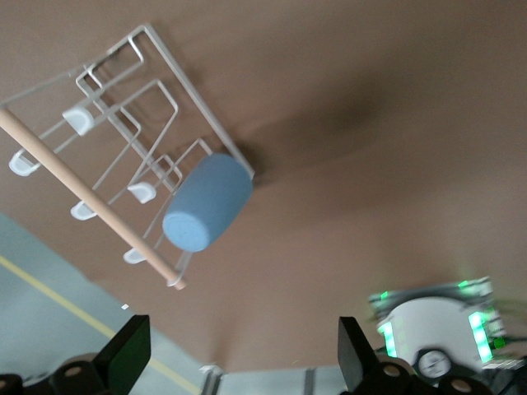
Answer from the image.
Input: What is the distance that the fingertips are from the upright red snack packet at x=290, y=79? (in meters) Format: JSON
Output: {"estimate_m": null}
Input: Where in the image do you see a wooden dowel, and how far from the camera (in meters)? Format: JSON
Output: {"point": [82, 192], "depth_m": 0.290}
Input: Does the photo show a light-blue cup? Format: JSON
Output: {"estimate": true}
